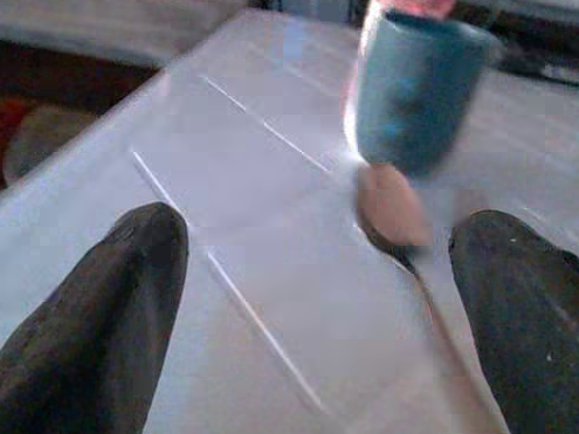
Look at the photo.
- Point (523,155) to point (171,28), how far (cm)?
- Roughly 37.7cm.
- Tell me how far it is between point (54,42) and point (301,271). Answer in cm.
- Roughly 39.3cm.
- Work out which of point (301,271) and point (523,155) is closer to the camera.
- Point (301,271).
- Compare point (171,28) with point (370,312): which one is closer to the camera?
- Point (370,312).
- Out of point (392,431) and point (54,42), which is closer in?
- Point (392,431).
